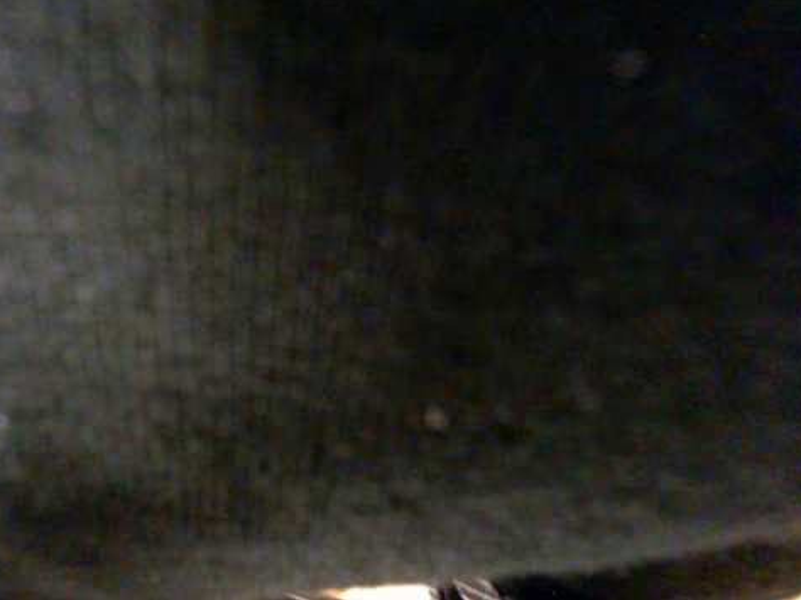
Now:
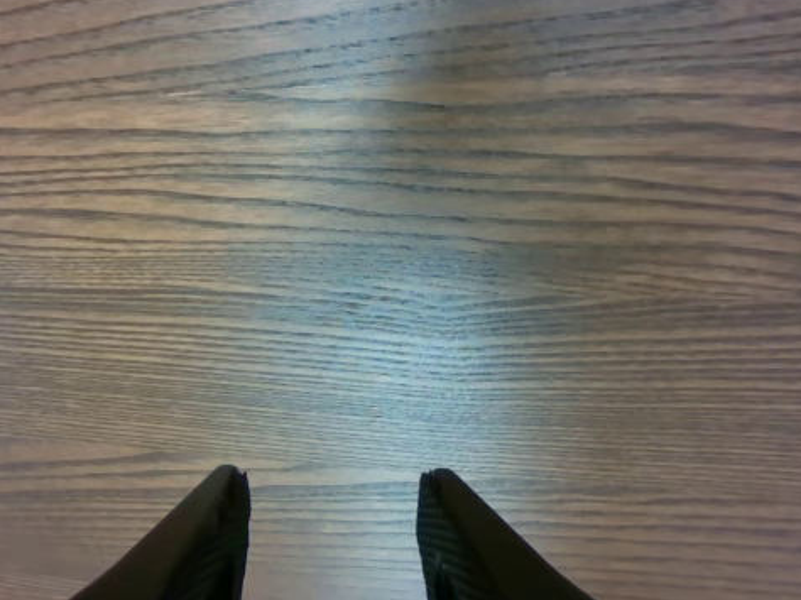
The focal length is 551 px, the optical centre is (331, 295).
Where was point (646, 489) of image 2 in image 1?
out of view
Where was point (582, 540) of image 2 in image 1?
out of view
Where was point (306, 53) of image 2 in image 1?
out of view
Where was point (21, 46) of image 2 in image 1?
out of view
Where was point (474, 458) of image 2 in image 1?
out of view
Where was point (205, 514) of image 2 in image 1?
on the gripper
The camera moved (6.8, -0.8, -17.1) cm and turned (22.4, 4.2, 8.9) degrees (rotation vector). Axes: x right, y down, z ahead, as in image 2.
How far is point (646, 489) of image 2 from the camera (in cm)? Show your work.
Same point in image 1: out of view, so can't triangulate
Estimated depth ≈ 22.3 cm
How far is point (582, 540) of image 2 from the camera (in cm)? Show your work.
Same point in image 1: out of view, so can't triangulate
Estimated depth ≈ 24.4 cm
